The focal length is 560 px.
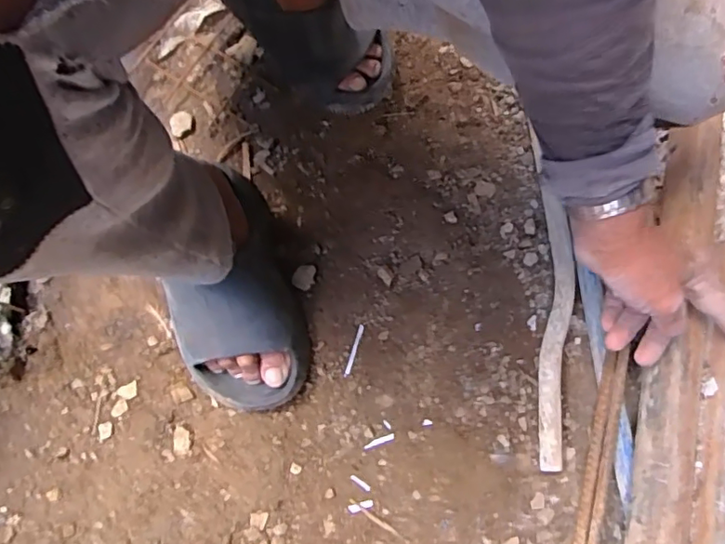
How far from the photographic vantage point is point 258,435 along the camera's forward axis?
55.9 centimetres

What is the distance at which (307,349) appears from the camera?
578mm

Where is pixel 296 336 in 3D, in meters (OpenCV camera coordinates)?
(-0.065, 0.066, 0.571)

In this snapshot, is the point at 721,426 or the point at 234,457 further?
the point at 234,457

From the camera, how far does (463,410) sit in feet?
1.787

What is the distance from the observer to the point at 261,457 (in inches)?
21.78

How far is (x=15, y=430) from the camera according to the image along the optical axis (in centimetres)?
59.1

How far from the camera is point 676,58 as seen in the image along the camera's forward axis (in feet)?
1.191

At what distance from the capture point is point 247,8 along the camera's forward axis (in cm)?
63.4

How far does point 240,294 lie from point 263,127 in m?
0.229

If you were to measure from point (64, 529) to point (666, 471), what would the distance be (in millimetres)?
554

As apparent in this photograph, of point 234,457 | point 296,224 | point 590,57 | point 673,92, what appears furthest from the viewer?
point 296,224

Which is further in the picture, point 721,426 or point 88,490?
point 88,490

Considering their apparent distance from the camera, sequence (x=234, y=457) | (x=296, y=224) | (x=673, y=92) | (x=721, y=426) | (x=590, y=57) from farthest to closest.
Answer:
(x=296, y=224), (x=234, y=457), (x=721, y=426), (x=673, y=92), (x=590, y=57)

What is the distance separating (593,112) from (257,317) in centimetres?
34.4

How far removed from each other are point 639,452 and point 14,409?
60.9 centimetres

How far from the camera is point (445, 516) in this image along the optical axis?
1.674ft

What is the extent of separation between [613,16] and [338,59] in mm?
367

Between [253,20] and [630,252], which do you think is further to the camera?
[253,20]

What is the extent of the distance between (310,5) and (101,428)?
0.466 m

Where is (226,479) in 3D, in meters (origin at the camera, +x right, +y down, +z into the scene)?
(-0.130, 0.203, 0.548)

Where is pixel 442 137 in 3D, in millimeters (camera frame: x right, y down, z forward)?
(94, -152, 638)

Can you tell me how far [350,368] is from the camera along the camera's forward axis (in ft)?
1.870
